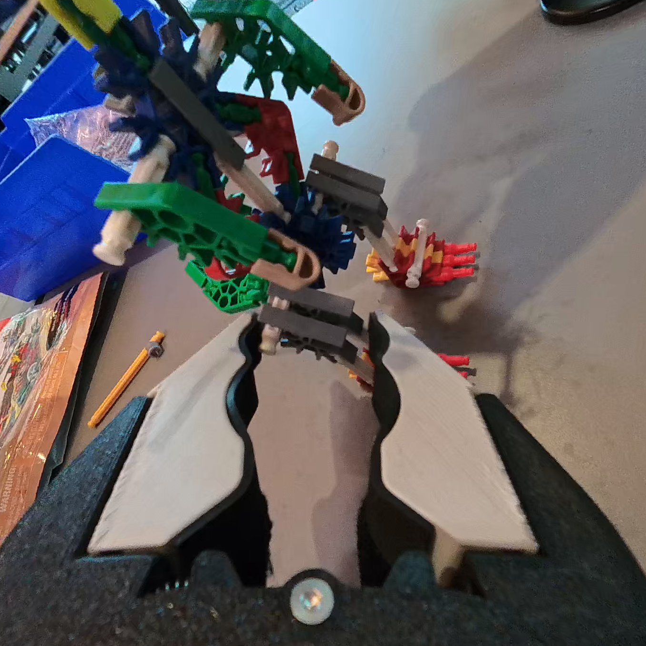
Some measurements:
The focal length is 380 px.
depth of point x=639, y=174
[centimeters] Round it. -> About 16 centimeters from the camera.
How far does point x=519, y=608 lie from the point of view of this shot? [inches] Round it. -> Somewhere near 2 inches.
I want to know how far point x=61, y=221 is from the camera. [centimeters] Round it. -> Its depth is about 34 centimeters.
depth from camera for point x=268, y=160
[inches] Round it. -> Around 5 inches.
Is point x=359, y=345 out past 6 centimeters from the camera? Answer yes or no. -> yes
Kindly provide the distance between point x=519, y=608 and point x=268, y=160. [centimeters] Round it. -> The distance is about 13 centimeters.
